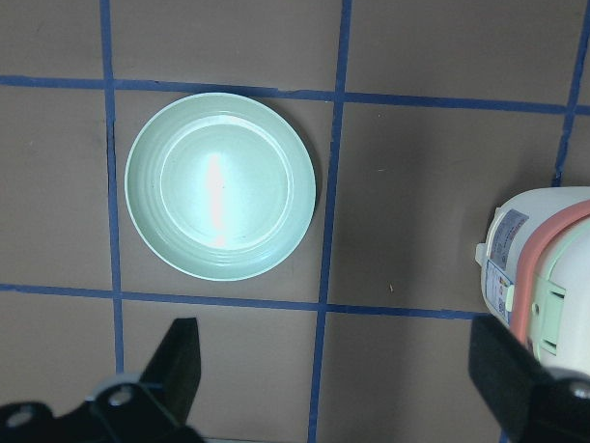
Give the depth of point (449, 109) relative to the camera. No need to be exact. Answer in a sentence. Point (449, 109) has a depth from the camera of 47 cm.
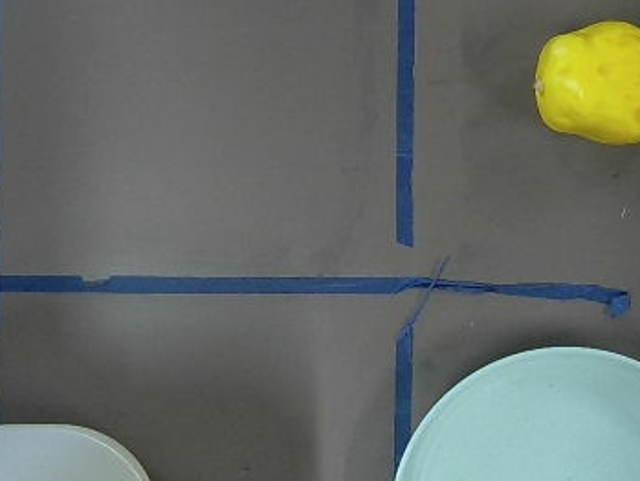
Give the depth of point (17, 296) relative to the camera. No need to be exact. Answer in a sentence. Point (17, 296) has a depth from the camera of 51 cm.
